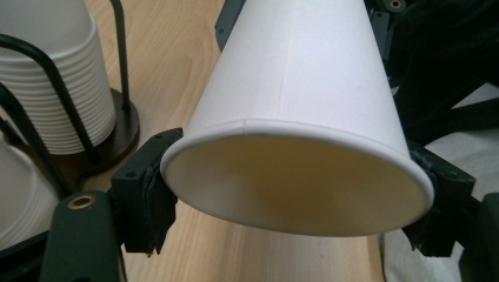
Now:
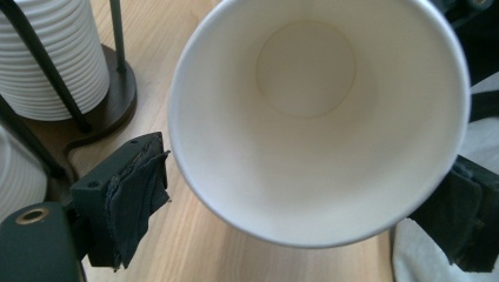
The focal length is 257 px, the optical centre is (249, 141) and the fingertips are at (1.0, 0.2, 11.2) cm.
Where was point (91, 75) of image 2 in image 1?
[101, 113]
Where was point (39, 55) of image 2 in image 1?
[64, 98]
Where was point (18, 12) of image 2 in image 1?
[52, 66]
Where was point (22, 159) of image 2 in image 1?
[44, 187]
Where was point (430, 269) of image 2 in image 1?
[418, 277]
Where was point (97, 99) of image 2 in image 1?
[106, 133]
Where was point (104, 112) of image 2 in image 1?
[111, 145]
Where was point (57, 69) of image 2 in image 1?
[76, 109]
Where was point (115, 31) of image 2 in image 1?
[122, 76]
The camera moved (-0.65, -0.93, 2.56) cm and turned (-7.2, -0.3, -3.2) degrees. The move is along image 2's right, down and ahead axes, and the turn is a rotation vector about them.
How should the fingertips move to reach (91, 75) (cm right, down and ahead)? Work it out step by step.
Match in image 1: (101, 113)
Lens distortion: small
Without the rotation = (101, 113) rotated by (7.2, 0.3, 3.2) degrees = (102, 71)
Disparity in x = 102 − 91 = 11 px
Pixels from centre = 102 − 249 = -147 px
Depth = (focal length × move right − pixels from centre × move ahead) / disparity = (257 × (-0.65) − (-147) × 2.56) / 11 = (-167.05 − (-376.32)) / 11 = 209.27 / 11 = 19.0 cm
Right of the camera ≈ -11.9 cm
Down from the camera ≈ -4.9 cm
Offset = (right, down, depth) − fingertips = (-11.9, -4.9, 19.0) − (1.0, 0.2, 11.2) = (-12.9, -5.1, 7.8) cm
Between the fingers? no
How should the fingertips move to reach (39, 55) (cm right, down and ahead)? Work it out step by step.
Match in image 1: (64, 98)
Lens distortion: small
Without the rotation = (64, 98) rotated by (7.2, 0.3, 3.2) degrees = (64, 53)
Disparity in x = 64 − 39 = 25 px
Pixels from centre = 64 − 249 = -185 px
Depth = (focal length × move right − pixels from centre × move ahead) / disparity = (257 × (-0.65) − (-185) × 2.56) / 25 = (-167.05 − (-473.6)) / 25 = 306.55 / 25 = 12.3 cm
Right of the camera ≈ -10.2 cm
Down from the camera ≈ -4.1 cm
Offset = (right, down, depth) − fingertips = (-10.2, -4.1, 12.3) − (1.0, 0.2, 11.2) = (-11.2, -4.3, 1.1) cm
Between the fingers? no
